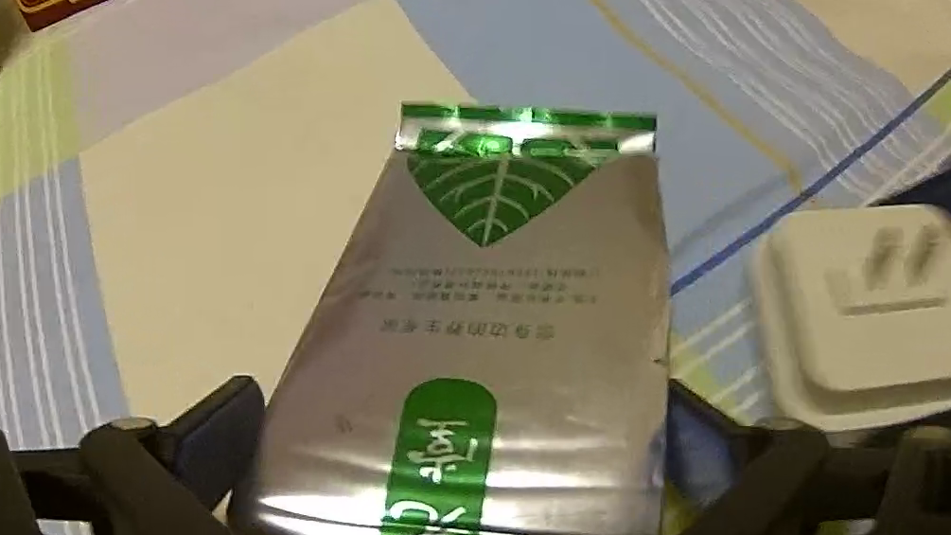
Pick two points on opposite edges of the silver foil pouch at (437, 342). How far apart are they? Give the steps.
Real span ≈ 7.8 cm
Opposite edges: (302, 337), (667, 352)
Apparent span = √((667 - 302)² + (352 - 337)²) = 365 px
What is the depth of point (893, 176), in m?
0.207
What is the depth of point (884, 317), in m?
0.147
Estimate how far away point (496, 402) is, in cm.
13.4
